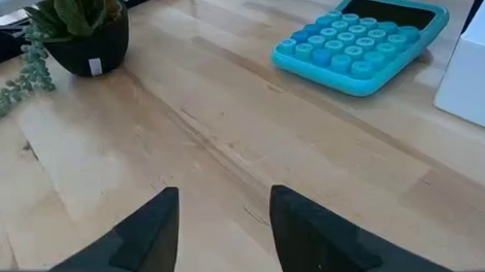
Q: If the turquoise plastic calculator were pushed sideways toward the image's nearest edge, would it go right or left?
A: right
Q: Compared with panning right, does panning the camera left carry more or less chance of the dark round pot at <90, 56> blocking the middle of the view?
A: more
